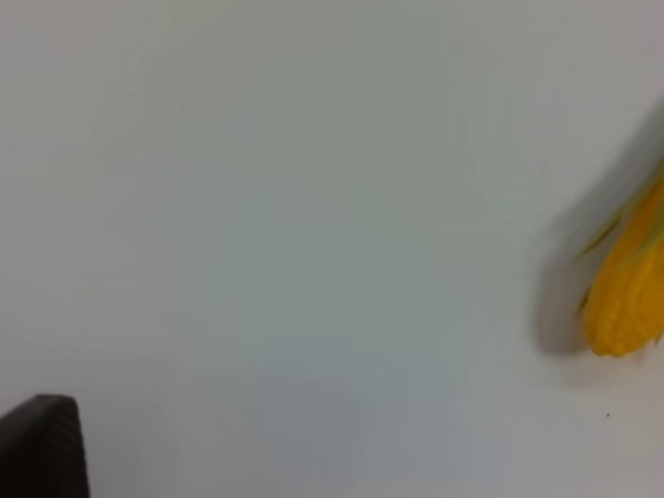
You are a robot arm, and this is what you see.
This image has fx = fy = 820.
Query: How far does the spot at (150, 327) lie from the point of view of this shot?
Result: 38.9 centimeters
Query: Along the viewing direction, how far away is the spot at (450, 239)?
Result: 41.3 centimeters
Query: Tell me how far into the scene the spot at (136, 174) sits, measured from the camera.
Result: 43.3 centimeters
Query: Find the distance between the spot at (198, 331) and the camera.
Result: 38.8 centimeters
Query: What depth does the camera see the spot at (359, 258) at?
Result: 40.8 centimeters
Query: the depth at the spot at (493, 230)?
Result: 41.5 centimeters
